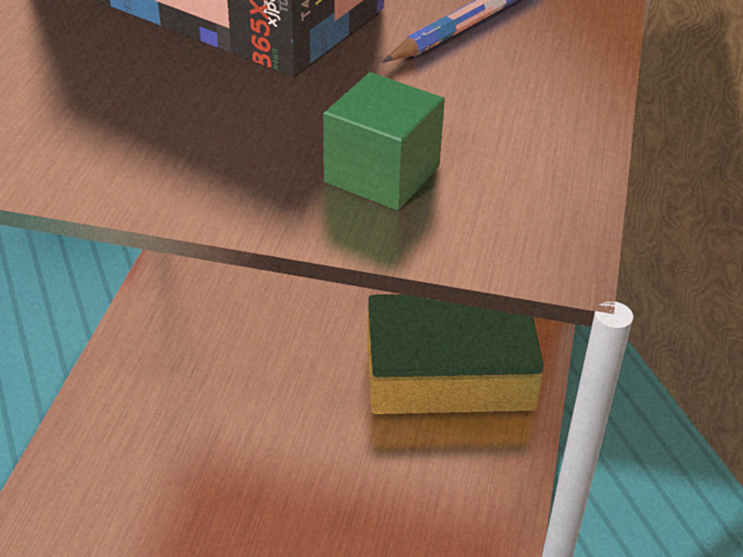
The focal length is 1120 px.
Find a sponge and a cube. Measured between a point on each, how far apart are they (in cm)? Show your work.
Sponge: at (449, 357), depth ~ 58.3 cm
Cube: at (383, 139), depth ~ 34.0 cm
Gap in the image plane ~ 9.1 cm
Depth gap = 58.3 - 34.0 = 24.3 cm
Distance = sqrt(gap in the image plane**2 + depth gap**2) = sqrt(9.1**2 + 24.3**2) = 25.9 cm
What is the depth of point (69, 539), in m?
0.539
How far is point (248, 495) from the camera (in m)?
0.560
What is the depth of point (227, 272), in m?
0.681
